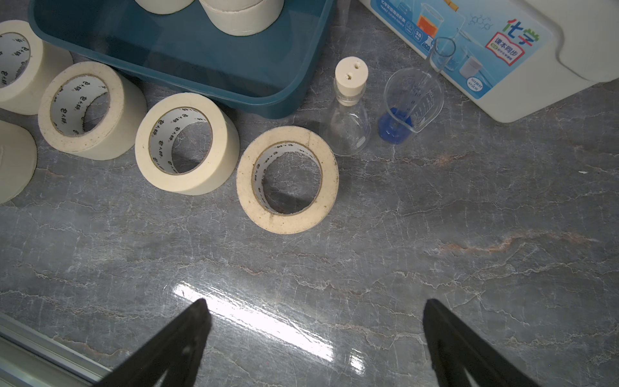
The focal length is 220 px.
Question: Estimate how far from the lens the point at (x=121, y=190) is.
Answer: about 29.8 centimetres

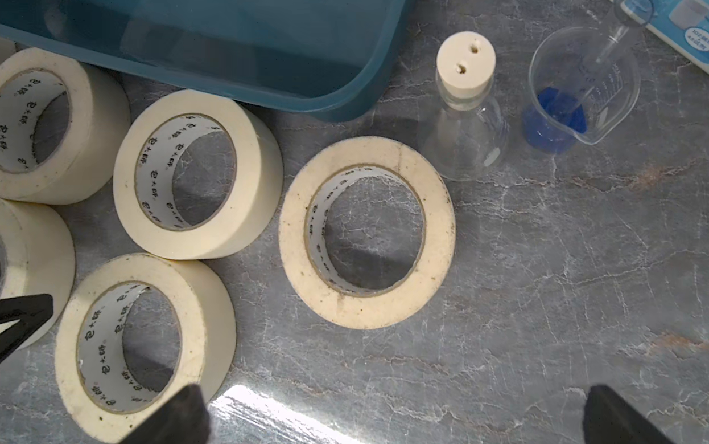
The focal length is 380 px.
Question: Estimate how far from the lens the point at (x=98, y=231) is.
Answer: about 34.8 centimetres

